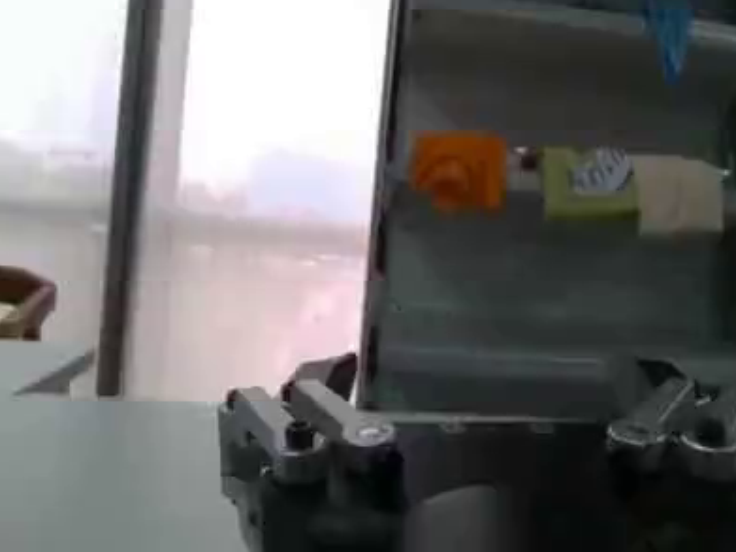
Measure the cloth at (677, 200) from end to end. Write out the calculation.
Actual size ≈ 15.8 cm
Edge pixels: (677, 157), (677, 234)
Apparent size = 234 - 157 = 77 px
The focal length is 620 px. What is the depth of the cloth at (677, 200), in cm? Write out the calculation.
Depth = focal length * actual size / apparent size = 620 * 15.8 / 77 = 127.2 cm
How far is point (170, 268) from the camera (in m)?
1.715
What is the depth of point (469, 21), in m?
1.315
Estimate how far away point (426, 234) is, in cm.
155.8
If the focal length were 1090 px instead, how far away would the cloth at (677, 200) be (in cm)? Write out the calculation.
Depth = focal length * actual size / apparent size = 1090 * 15.8 / 77 = 223.7 cm
